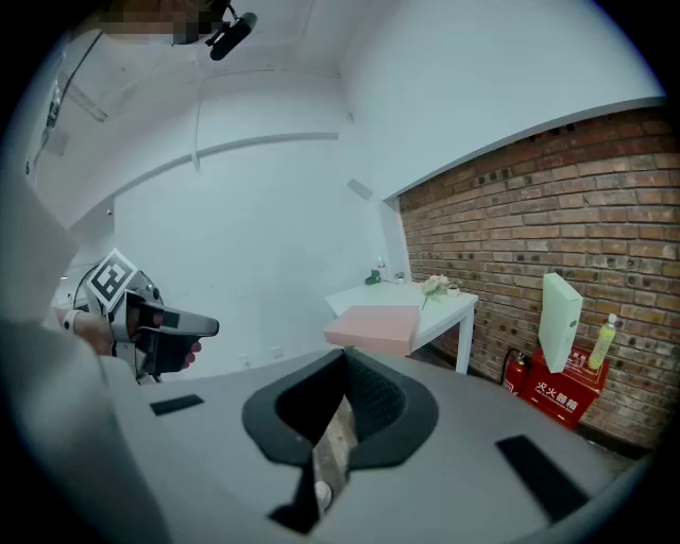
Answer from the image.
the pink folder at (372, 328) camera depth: 0.543 metres
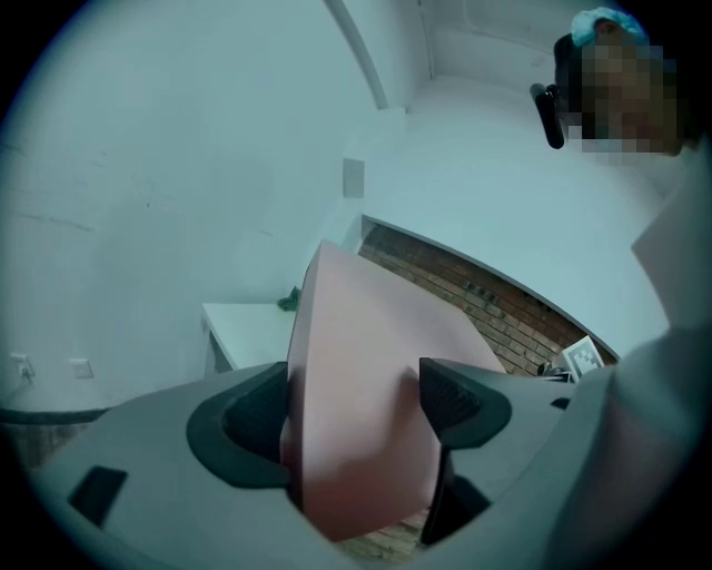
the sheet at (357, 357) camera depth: 0.088 metres
